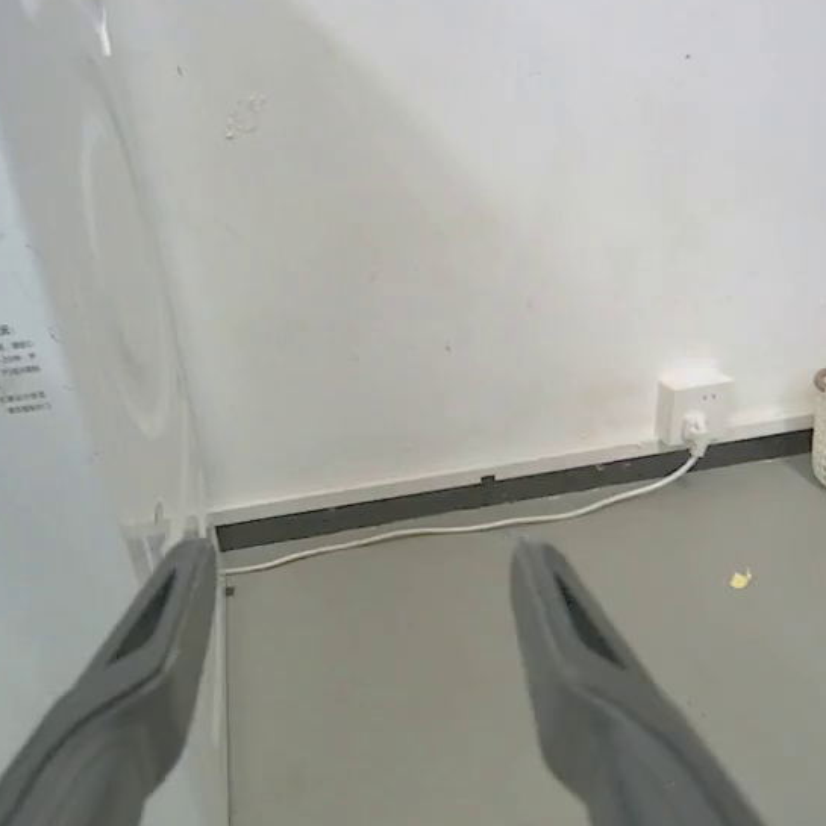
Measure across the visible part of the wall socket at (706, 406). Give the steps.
Real size ≈ 10.8 cm
Edge pixels: (657, 406), (734, 406)
Size in pixels = 734 - 657 = 77 px
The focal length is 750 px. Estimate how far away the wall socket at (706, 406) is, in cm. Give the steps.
Distance = focal length × real size / size in pixels = 750 × 10.8 / 77 = 105.2 cm
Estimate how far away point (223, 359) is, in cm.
94.4
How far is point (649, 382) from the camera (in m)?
1.04
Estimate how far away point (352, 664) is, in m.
0.86
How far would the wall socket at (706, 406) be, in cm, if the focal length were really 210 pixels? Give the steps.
Distance = focal length × real size / size in pixels = 210 × 10.8 / 77 = 29.5 cm
